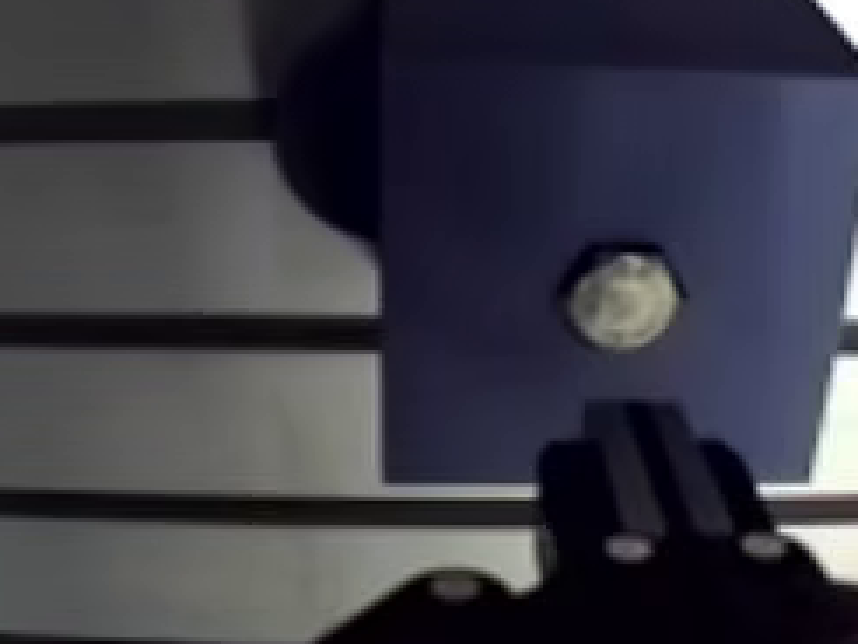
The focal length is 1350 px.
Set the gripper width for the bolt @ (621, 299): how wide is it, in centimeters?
Approximately 1.8 cm.
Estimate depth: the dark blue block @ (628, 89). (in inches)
Approximately 7.5 in.
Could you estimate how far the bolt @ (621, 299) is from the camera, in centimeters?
Approximately 20.5 cm.
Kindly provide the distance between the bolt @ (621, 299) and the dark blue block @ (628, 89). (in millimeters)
Approximately 33 mm.
